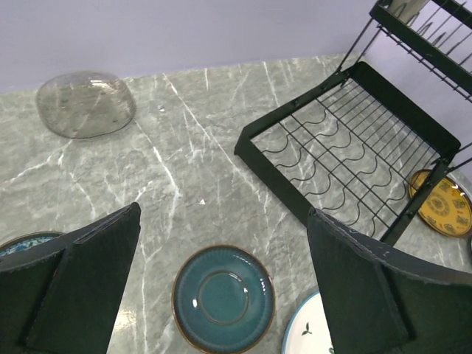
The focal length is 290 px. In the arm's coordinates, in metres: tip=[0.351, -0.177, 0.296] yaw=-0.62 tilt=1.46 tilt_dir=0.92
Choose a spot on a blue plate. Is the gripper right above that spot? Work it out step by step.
Blue plate: pixel (223, 299)
Spot straight below the gripper: (177, 303)
Offset right in the image ≈ 0.061 m
Offset up in the image ≈ 0.011 m
Image right, in the arm's axes = (cos(yaw), sin(yaw)) = (cos(-0.62), sin(-0.62)) = (0.814, -0.581)
Image up, in the arm's axes = (-sin(yaw), cos(yaw)) = (0.581, 0.814)
Move = offset right · image right + offset up · image up = 0.061 · (0.814, -0.581) + 0.011 · (0.581, 0.814) = (0.056, -0.026) m
New position = tip + move = (0.351, -0.177) + (0.056, -0.026) = (0.407, -0.203) m
Distance to move = √(0.056² + (-0.026)²) = 0.062 m
Lined up (within 0.02 m)? 0.062 ≥ 0.02, so no
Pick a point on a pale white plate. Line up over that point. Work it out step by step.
Pale white plate: pixel (307, 335)
Spot straight below the gripper: (177, 303)
Offset right in the image ≈ 0.178 m
Offset up in the image ≈ -0.031 m
Image right, in the arm's axes = (cos(yaw), sin(yaw)) = (cos(-0.62), sin(-0.62)) = (0.814, -0.581)
Image up, in the arm's axes = (-sin(yaw), cos(yaw)) = (0.581, 0.814)
Move = offset right · image right + offset up · image up = 0.178 · (0.814, -0.581) + (-0.031) · (0.581, 0.814) = (0.127, -0.129) m
New position = tip + move = (0.351, -0.177) + (0.127, -0.129) = (0.478, -0.306) m
Distance to move = √(0.127² + (-0.129)²) = 0.181 m
Already lined up (within 0.02 m)? 0.181 ≥ 0.02, so no
